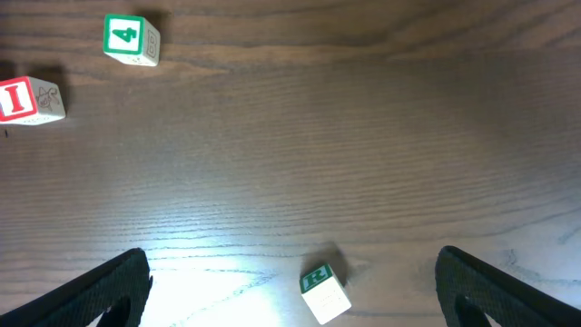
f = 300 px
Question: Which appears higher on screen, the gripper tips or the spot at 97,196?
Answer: the spot at 97,196

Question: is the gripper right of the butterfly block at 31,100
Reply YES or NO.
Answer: YES

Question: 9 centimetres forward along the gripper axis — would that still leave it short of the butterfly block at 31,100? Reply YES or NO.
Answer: YES

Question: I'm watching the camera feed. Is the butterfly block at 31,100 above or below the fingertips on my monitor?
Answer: above

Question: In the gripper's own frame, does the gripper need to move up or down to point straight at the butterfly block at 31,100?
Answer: up

